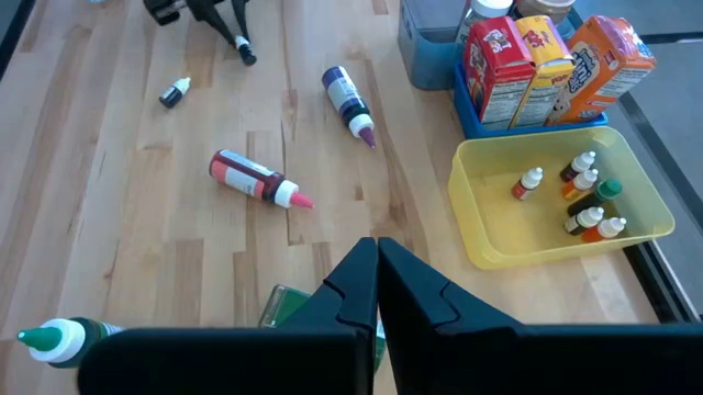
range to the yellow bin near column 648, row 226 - 13.4 inches
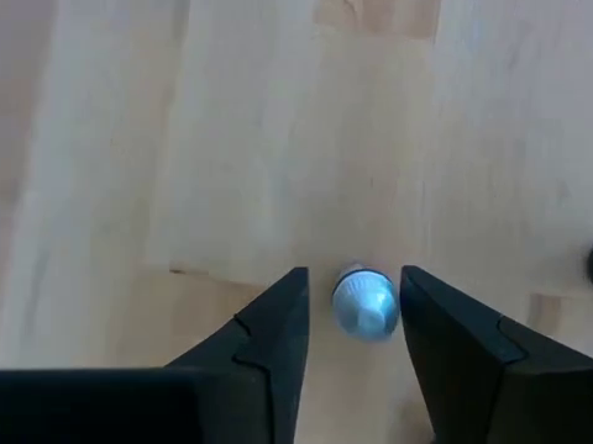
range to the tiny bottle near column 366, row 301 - 3.9 inches
